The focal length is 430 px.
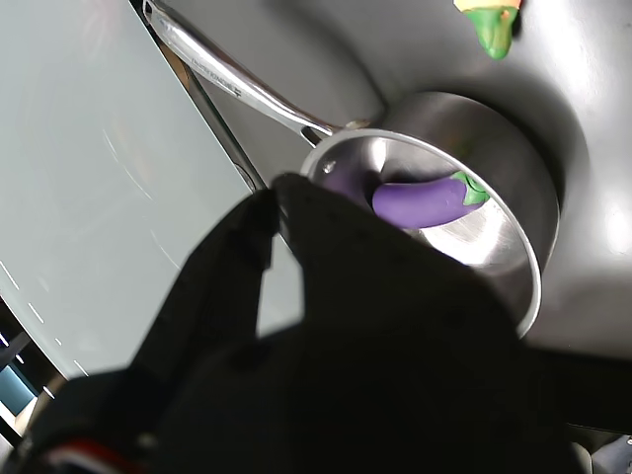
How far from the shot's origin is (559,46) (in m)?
0.22

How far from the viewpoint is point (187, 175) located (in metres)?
0.56

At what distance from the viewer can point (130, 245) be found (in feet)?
1.68

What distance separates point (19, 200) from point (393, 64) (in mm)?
454

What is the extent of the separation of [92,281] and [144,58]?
0.32m

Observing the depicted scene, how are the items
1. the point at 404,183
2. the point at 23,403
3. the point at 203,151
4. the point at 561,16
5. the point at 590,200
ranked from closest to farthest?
the point at 561,16
the point at 590,200
the point at 404,183
the point at 203,151
the point at 23,403

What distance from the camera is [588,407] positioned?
304 mm

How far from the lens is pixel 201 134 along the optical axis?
57.1 cm

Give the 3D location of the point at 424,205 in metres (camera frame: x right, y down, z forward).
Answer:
(0.102, -0.029, 0.359)

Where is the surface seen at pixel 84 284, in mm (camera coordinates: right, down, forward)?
(-279, 57, 475)

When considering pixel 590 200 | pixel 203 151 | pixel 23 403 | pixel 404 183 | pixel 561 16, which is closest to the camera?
pixel 561 16

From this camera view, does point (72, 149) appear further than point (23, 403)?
No

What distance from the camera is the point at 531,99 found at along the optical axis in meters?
0.26

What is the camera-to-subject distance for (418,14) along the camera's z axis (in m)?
0.28

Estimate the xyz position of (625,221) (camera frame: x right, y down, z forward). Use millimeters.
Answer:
(258, -15, 258)

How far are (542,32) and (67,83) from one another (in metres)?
0.54

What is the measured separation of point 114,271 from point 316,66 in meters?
0.35

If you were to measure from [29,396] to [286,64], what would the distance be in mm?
3974

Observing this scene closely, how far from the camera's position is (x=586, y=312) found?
1.097 feet

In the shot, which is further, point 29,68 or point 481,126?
point 29,68

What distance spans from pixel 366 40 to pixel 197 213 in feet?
1.11

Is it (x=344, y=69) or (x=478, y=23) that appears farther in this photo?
(x=344, y=69)

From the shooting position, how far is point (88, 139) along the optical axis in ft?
1.58
